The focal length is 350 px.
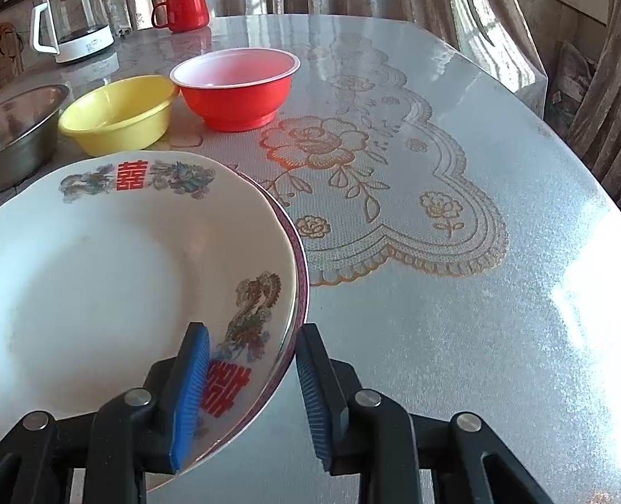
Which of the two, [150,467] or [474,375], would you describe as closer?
[150,467]

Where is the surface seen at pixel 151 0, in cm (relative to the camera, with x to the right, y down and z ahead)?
(-79.2, -137.4, 133.9)

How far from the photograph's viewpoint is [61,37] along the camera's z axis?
444mm

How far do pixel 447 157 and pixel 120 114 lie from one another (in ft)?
1.03

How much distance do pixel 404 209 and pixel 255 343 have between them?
0.15 metres

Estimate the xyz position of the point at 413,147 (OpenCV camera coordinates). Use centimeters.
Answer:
(9.3, -9.0, 28.4)

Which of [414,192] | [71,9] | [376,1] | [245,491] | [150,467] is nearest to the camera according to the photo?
[150,467]

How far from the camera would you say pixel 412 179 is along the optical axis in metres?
0.25

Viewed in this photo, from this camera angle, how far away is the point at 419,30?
24.90 inches

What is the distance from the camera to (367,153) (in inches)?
10.61

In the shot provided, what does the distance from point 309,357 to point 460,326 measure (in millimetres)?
112

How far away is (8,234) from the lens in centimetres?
14.8

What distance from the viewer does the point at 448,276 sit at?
0.19 m

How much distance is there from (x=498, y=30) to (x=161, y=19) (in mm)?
1647

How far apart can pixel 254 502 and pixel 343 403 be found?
7.7cm

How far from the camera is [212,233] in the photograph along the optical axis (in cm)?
16.8

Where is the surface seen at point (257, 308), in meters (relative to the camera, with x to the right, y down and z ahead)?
(-0.020, 0.022, 0.132)

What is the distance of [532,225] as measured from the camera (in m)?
0.23

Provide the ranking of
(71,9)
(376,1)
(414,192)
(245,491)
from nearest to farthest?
(245,491) < (414,192) < (71,9) < (376,1)

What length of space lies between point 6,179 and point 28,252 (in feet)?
0.44

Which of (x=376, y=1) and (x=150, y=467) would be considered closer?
(x=150, y=467)

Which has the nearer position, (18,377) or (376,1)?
(18,377)

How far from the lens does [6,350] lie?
120mm
